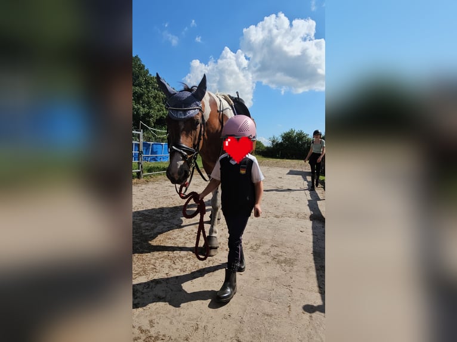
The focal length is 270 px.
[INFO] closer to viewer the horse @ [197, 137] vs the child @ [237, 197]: the child
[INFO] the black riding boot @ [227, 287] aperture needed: 0.10 m
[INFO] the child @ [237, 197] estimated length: 1.27 m
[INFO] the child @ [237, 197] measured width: 0.40 m
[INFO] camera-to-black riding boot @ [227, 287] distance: 1.80 m
